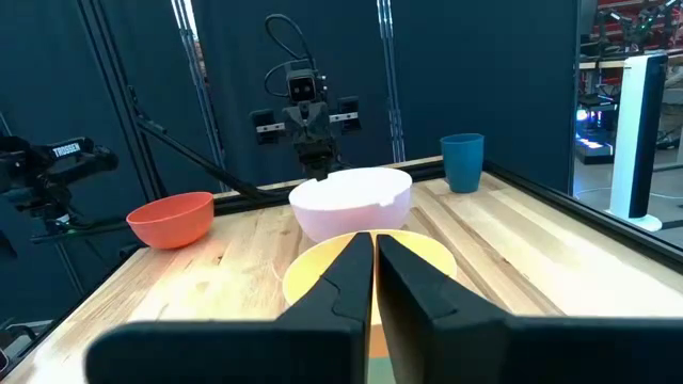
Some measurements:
**Question:** Guess the length of the blue cup. Answer in cm. Roughly is fine. Reply in plain English.
**Answer:** It measures roughly 11 centimetres.

**Question:** Give me the depth of the red bowl seen at x=169, y=223. Answer in cm. Roughly is fine. Reply in plain English.
**Answer:** Approximately 58 centimetres.

**Question:** Give me the width of the blue cup, please. Answer in cm. Roughly is fine. Reply in plain English.
**Answer:** Roughly 7 centimetres.

**Question:** Camera-to-white bowl seen at x=376, y=206 range, in cm? Roughly is fine. Reply in plain English.
**Answer:** About 44 centimetres.

**Question:** From where this photo was taken, how far away is the blue cup, in cm? Roughly is fine. Reply in plain English.
**Answer:** About 63 centimetres.

